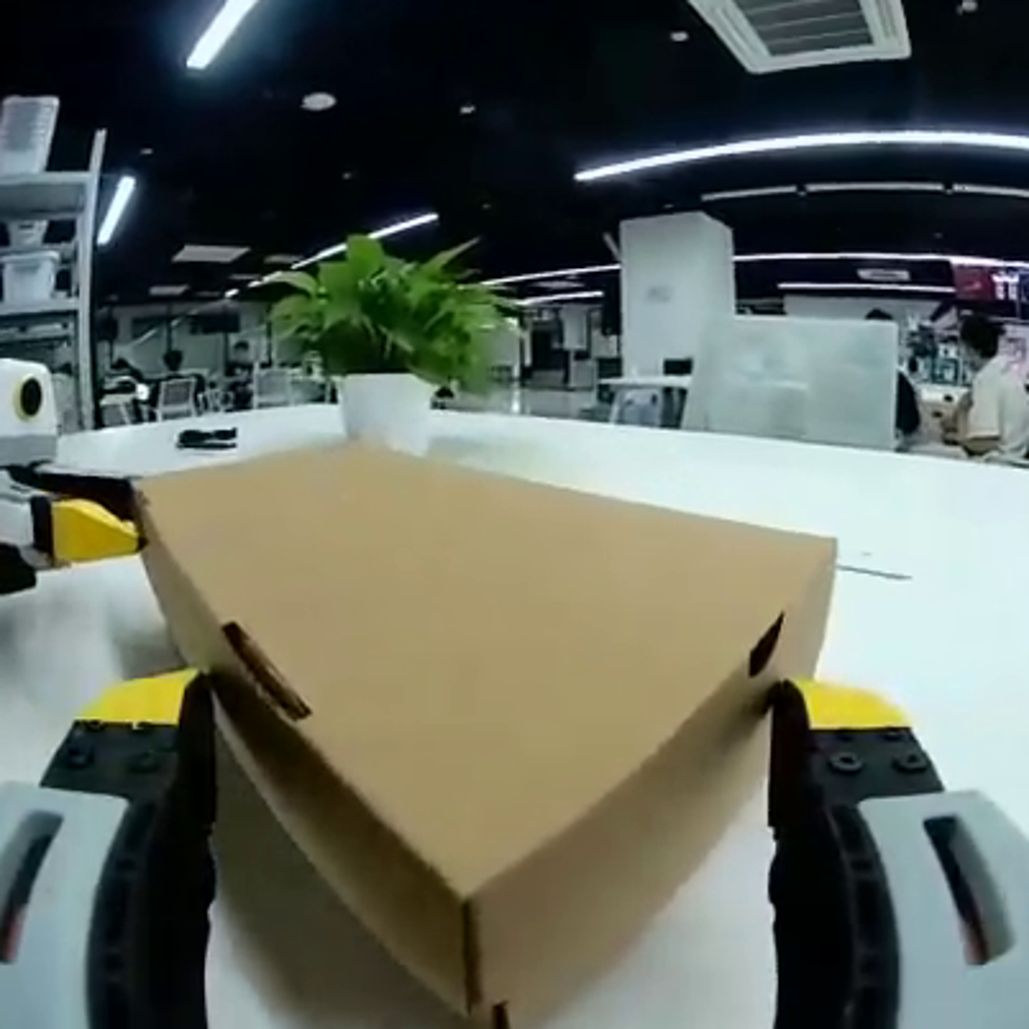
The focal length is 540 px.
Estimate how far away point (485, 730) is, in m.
0.077
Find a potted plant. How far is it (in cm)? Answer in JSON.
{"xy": [398, 328], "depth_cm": 74.9}
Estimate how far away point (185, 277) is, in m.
5.062
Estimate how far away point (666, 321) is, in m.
4.795
